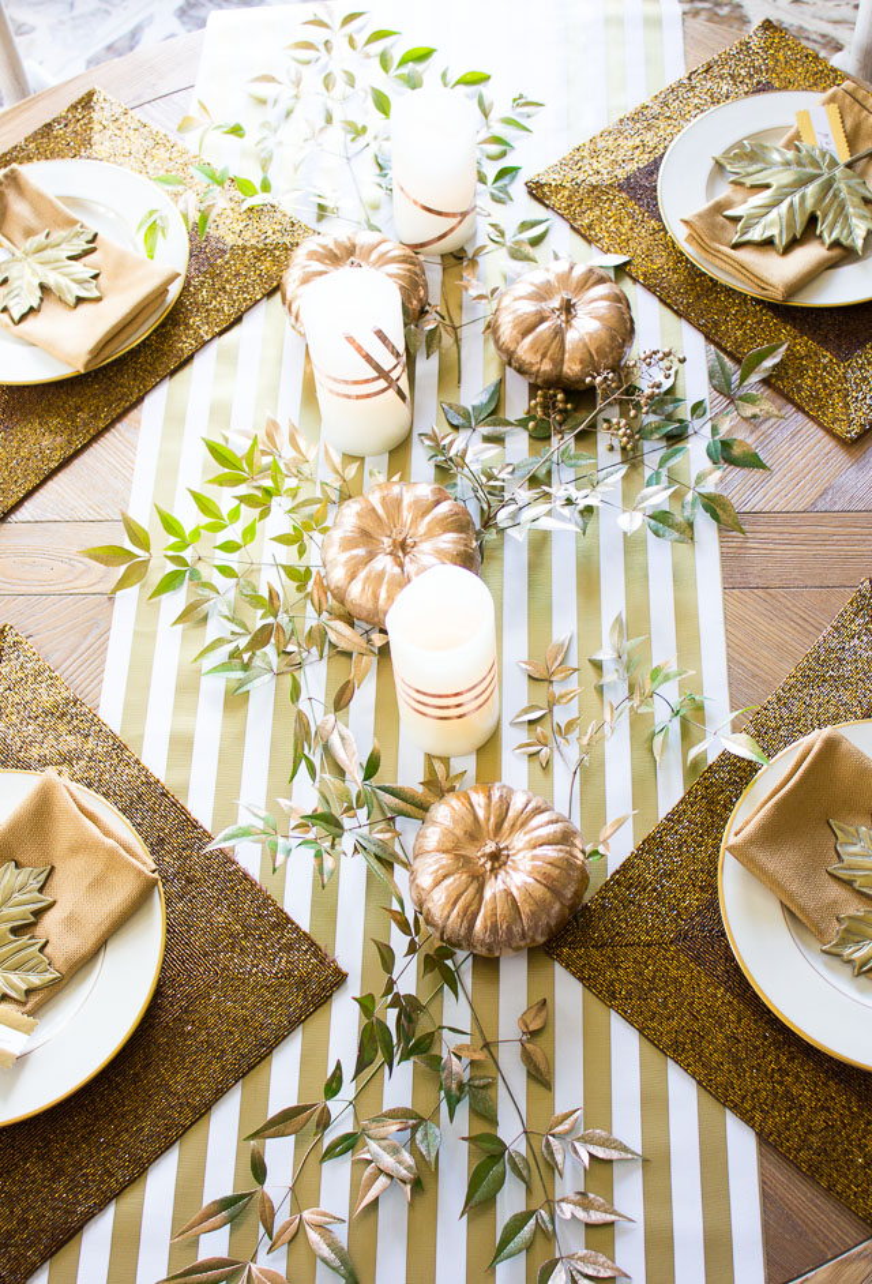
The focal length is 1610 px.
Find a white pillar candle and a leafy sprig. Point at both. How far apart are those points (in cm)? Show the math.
White pillar candle: at (359, 359), depth: about 121.9 cm
Leafy sprig: at (626, 427), depth: about 129.7 cm
Difference in the image plane: about 21.5 cm
Depth difference = 129.7 - 121.9 = 7.8 cm
Straight-line distance = sqrt(difference in the image plane^2 + depth difference^2) = sqrt(21.5^2 + 7.8^2) = 22.9 cm
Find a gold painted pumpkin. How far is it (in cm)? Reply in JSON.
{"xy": [496, 870], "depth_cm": 107.9}
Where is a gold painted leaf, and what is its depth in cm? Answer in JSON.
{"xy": [215, 1215], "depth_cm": 105.4}
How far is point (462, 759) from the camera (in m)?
1.197
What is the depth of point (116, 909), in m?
1.100
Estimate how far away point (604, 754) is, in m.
1.194
